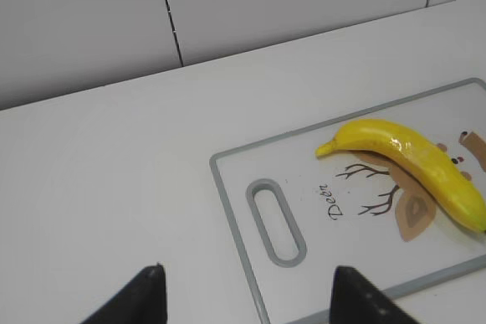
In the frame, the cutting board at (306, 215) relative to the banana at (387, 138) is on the left.
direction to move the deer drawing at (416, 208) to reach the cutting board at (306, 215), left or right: left
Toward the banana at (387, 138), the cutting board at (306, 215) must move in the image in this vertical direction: up.
